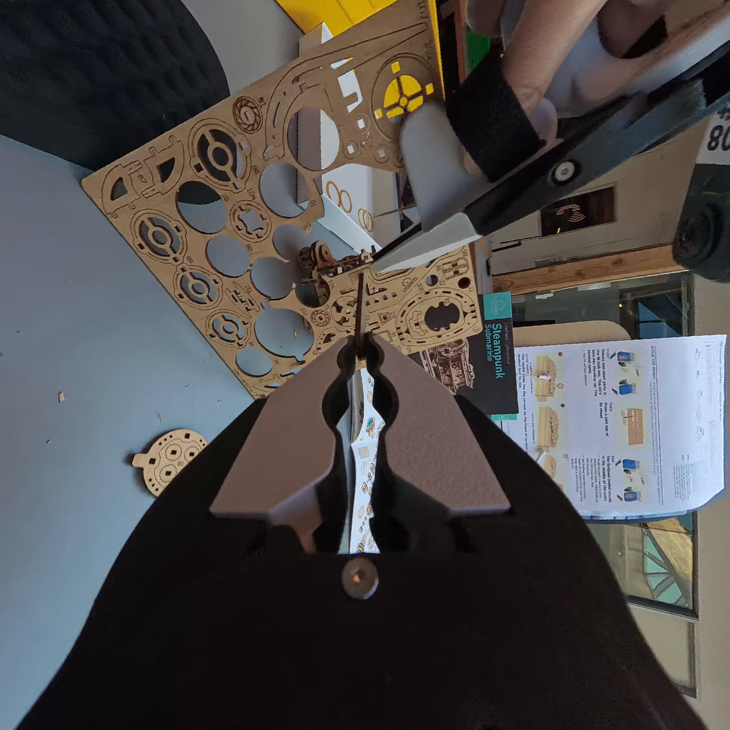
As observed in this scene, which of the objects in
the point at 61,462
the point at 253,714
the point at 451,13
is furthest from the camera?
the point at 451,13

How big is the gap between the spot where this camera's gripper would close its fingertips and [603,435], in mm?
547

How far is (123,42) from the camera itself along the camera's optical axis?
0.162 metres

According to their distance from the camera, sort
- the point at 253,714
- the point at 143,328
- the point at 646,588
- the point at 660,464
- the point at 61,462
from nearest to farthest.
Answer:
the point at 253,714, the point at 61,462, the point at 143,328, the point at 660,464, the point at 646,588

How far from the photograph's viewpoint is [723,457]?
563 millimetres

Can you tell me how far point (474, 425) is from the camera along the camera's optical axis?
0.279 ft

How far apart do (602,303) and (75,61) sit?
14.835ft

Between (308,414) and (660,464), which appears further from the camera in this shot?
(660,464)

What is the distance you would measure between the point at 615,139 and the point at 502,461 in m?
0.112

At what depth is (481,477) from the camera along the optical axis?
0.232 feet

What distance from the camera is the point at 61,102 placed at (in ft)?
0.455

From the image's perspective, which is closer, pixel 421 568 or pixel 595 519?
pixel 421 568

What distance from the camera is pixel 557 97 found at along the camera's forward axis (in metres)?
0.121

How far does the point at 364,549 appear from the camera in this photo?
0.378 meters

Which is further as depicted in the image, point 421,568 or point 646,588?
point 646,588

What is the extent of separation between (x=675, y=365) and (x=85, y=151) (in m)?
0.732

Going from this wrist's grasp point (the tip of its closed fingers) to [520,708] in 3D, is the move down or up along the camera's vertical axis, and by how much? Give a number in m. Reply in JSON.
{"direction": "down", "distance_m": 0.056}

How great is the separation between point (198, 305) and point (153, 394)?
0.199ft

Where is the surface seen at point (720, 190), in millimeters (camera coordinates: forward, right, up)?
(130, 151, 74)

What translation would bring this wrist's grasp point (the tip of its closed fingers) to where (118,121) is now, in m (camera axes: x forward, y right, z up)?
(0.004, -0.125, 0.112)

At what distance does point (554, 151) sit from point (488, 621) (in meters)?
0.143

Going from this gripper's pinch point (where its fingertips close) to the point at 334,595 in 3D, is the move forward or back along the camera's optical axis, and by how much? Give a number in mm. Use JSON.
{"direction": "back", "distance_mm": 105}

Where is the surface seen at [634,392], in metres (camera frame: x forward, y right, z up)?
(0.497, 0.437, -0.044)

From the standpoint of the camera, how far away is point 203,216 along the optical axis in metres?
0.218

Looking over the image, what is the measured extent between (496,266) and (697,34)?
4.573 meters

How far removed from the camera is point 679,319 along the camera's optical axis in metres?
3.376

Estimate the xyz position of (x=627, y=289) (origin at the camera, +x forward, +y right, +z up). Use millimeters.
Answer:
(3640, 3120, 892)
